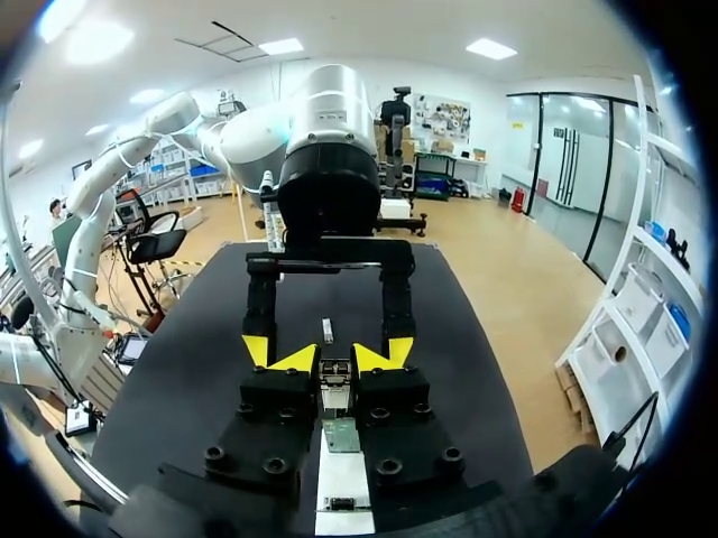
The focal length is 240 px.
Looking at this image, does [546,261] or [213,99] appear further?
[213,99]

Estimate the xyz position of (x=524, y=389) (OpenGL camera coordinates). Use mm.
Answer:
(999, -710, -875)

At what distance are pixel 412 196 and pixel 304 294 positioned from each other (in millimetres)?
3217

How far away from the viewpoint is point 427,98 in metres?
3.09

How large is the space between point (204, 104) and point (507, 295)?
5014mm

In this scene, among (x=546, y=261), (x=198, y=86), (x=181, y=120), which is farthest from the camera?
(x=198, y=86)

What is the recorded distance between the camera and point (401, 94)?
1.84 metres

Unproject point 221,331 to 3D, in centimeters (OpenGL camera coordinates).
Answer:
(-23.7, -13.6, -40.4)

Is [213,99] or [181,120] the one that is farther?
[213,99]

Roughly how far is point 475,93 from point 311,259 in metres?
4.73

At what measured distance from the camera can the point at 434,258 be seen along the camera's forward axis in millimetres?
626

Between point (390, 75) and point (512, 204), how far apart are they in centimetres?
312.1

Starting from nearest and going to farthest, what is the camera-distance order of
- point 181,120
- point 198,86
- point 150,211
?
point 181,120 → point 198,86 → point 150,211

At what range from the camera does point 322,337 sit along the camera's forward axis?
0.40m

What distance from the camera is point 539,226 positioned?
2809 millimetres

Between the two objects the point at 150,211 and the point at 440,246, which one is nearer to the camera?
the point at 440,246

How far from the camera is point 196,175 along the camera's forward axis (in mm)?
3438

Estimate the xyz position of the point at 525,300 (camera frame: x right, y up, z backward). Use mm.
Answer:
(1470, -321, -1482)

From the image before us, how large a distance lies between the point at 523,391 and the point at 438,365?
1.12m

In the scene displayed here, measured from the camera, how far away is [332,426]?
6.08 inches

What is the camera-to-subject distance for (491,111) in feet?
10.16

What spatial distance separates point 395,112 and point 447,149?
2.26m

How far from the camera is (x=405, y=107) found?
5.945 ft
